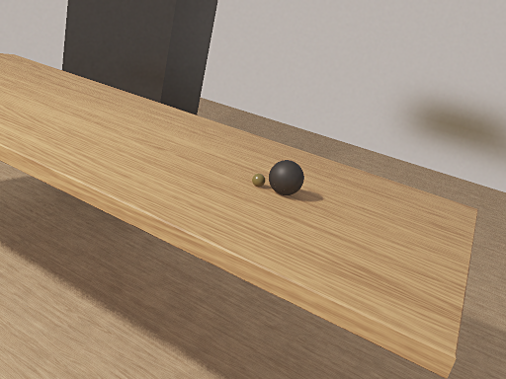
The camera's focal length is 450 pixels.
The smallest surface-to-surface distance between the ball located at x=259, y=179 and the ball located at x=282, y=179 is 0.3 in.
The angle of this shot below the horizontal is 18°.
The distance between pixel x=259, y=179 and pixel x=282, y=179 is 2.1 in.
